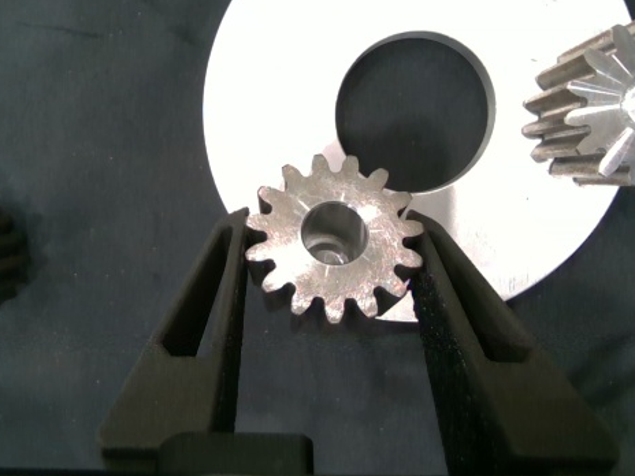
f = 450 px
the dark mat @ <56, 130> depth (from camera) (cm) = 15.3
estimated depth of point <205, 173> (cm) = 15.4
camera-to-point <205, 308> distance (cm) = 9.2
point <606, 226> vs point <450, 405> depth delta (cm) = 6.7
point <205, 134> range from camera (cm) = 14.6
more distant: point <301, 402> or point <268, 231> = point <301, 402>
